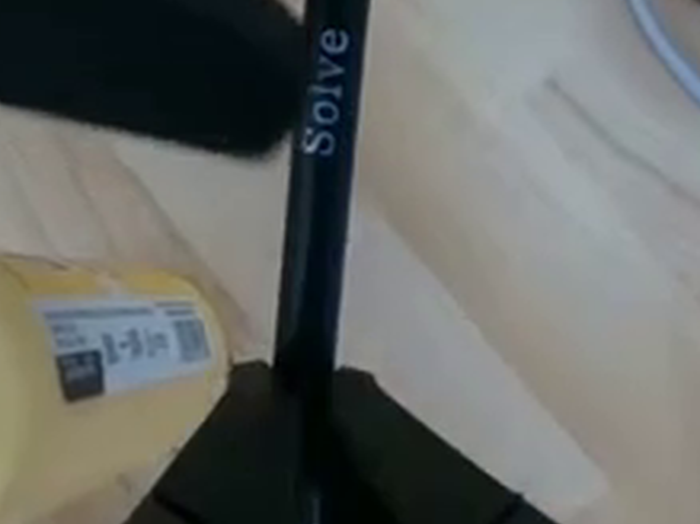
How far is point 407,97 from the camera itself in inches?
10.63

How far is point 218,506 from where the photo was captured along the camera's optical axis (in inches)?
2.88

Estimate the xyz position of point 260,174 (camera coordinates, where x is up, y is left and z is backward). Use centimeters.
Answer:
(2.3, 2.4, -27.3)

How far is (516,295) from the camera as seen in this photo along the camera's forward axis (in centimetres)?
26.5

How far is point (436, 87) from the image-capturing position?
26.9cm

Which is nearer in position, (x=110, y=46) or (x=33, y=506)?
(x=110, y=46)

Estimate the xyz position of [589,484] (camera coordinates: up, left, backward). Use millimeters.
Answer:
(-53, -56, -261)

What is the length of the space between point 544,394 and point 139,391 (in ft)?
0.37

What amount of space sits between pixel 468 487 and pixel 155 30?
0.04m

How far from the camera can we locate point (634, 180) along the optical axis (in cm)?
26.3

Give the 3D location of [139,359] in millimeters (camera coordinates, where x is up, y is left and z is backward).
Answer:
(-18, 40, -191)

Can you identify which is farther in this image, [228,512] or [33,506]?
[33,506]

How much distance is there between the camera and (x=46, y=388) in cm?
14.9

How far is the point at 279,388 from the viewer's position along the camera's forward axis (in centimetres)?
9.9

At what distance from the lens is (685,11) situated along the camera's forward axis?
0.26 m

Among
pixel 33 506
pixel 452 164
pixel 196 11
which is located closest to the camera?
pixel 196 11

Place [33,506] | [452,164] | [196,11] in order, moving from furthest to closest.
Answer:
1. [452,164]
2. [33,506]
3. [196,11]

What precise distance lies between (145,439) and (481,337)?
0.10 meters

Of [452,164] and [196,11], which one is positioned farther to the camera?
[452,164]

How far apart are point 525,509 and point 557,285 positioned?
0.19 m

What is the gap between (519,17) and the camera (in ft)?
0.88

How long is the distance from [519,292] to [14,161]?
14.0 cm

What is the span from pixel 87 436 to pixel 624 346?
0.14 meters
